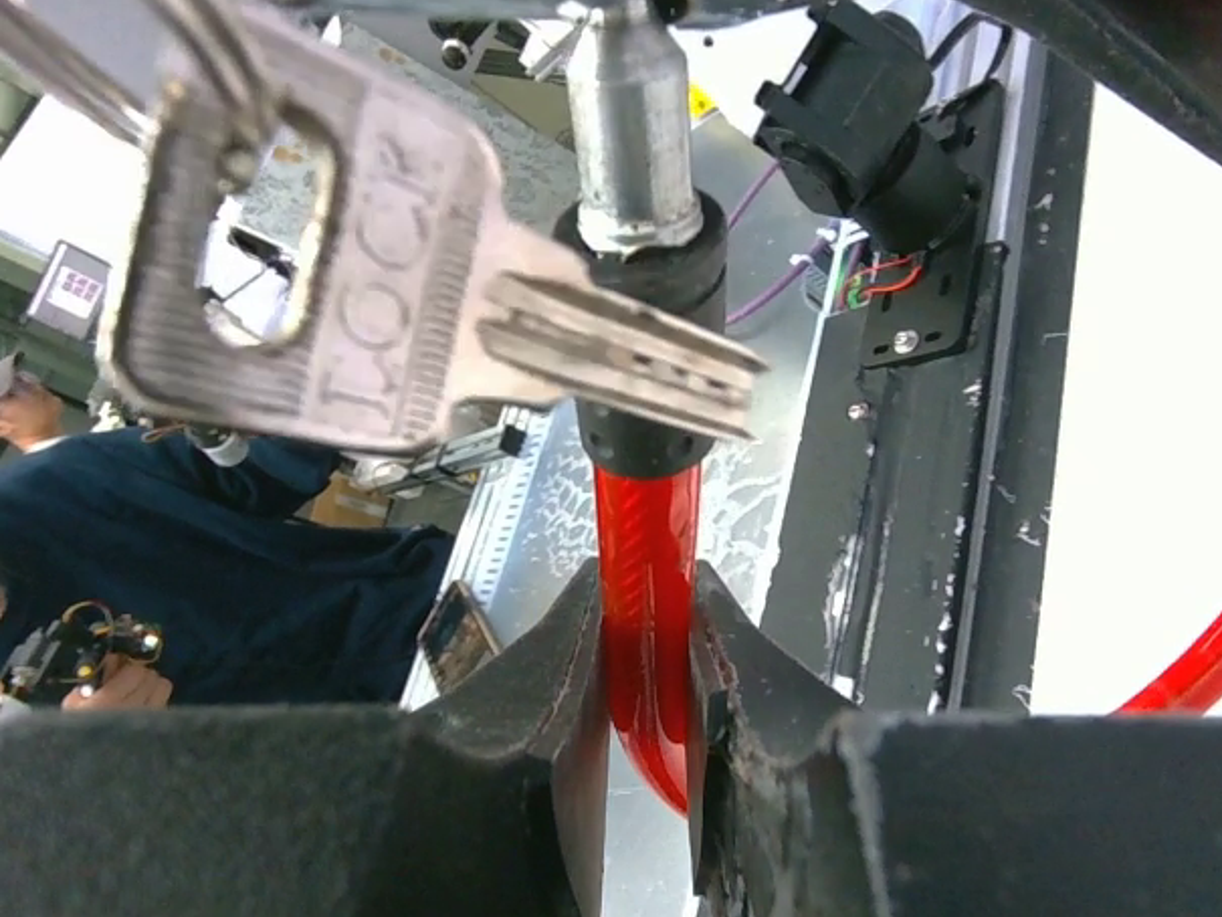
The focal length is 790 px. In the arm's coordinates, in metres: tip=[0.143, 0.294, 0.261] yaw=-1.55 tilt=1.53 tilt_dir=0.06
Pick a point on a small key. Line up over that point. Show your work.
Small key: at (433, 306)
Going straight down, the gripper lands at: (1157, 810)
Error right in the image ≈ 0.051 m, ignoring height (the point only appears left of the landing spot because of the viewpoint)
Error up in the image ≈ -0.022 m, ignoring height (the point only appears above the landing spot because of the viewpoint)
Image right, in the arm's axes = (cos(yaw), sin(yaw)) = (cos(-1.55), sin(-1.55)) = (0.021, -1.000)
Image up, in the arm's axes = (-sin(yaw), cos(yaw)) = (1.000, 0.021)
Move = error right · image right + error up · image up = 0.051 · (0.021, -1.000) + (-0.022) · (1.000, 0.021) = (-0.021, -0.051) m
New position = tip + move = (0.143, 0.294) + (-0.021, -0.051) = (0.122, 0.243) m
Distance to move = √((-0.021)² + (-0.051)²) = 0.055 m
Lined up before moving (within 0.02 m)? 0.055 ≥ 0.02, so no
